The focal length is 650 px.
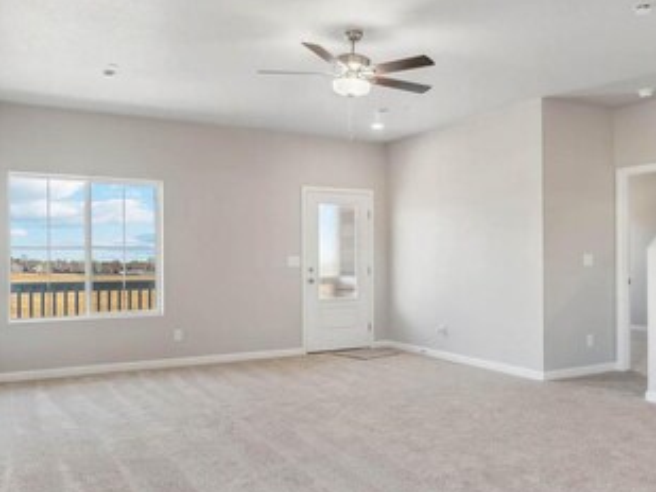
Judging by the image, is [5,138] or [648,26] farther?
[5,138]

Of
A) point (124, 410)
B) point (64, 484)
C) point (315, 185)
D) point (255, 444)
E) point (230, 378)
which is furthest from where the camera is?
point (315, 185)

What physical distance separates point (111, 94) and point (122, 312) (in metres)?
2.24

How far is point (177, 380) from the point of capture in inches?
247

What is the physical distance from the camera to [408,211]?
8.20 meters

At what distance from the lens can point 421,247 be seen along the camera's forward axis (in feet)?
26.1

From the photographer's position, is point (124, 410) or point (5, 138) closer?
point (124, 410)

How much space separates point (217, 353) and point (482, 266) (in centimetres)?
313

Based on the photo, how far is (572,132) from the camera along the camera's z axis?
645 centimetres

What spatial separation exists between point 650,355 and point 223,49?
13.4 feet

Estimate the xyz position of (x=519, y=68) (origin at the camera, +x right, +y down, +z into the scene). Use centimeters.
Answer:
(158, -144, 534)

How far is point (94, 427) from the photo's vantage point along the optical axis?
15.0 ft

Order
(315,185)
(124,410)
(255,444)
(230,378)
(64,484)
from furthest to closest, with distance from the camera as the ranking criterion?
1. (315,185)
2. (230,378)
3. (124,410)
4. (255,444)
5. (64,484)

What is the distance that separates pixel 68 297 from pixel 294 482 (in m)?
4.24

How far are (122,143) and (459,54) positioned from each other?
12.4ft

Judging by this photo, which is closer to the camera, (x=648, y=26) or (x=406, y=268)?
(x=648, y=26)

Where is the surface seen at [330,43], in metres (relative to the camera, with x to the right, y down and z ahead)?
(0.03, -1.43, 4.74)

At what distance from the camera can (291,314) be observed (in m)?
7.85

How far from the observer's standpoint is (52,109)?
22.0 feet

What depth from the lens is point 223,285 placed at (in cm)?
746

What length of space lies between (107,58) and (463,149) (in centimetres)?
389

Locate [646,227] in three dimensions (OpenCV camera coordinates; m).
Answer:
(4.69, -0.25, 9.29)

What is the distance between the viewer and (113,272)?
6977 mm
